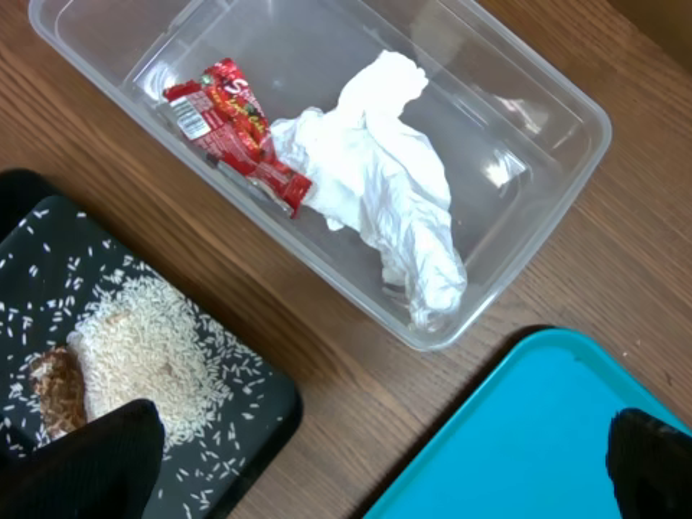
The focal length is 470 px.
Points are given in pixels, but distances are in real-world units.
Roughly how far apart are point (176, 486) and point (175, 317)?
0.123m

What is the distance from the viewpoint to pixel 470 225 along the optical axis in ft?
1.229

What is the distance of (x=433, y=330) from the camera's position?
32.8cm

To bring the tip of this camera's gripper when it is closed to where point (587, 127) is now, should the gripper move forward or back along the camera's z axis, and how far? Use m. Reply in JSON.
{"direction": "forward", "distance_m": 0.184}

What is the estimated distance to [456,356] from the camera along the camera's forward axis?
364 mm

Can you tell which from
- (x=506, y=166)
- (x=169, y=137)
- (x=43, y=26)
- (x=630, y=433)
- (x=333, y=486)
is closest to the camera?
(x=630, y=433)

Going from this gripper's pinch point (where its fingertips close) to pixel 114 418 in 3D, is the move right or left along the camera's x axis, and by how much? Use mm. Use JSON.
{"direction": "left", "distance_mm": 48}

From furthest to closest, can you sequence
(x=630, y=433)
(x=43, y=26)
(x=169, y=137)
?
(x=169, y=137) → (x=43, y=26) → (x=630, y=433)

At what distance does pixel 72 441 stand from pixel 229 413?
29.6 centimetres

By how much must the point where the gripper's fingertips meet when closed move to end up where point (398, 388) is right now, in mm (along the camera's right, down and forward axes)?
(34, 66, 267)

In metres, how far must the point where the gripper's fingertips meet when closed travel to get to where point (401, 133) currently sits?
0.264

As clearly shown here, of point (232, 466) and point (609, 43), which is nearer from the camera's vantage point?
point (232, 466)

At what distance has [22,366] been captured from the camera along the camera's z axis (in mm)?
363

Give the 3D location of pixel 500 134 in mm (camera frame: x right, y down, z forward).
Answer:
(129, -103, 377)

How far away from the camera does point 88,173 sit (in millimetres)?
381

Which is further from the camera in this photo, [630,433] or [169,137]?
[169,137]

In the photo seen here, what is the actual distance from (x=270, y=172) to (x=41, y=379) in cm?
21.6

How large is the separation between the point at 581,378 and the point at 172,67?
41.3 centimetres

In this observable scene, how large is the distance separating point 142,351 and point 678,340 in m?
0.428

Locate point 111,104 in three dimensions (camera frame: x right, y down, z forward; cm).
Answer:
(-18.4, -12.2, 38.6)

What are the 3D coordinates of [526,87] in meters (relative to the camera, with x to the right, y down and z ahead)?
(0.120, -0.114, 0.300)

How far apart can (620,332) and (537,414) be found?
98 mm

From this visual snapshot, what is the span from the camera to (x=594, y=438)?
1.164ft

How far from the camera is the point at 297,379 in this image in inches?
14.31

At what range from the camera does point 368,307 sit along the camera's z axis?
0.297 meters

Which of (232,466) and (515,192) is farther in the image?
(515,192)

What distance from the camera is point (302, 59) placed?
38.8 centimetres
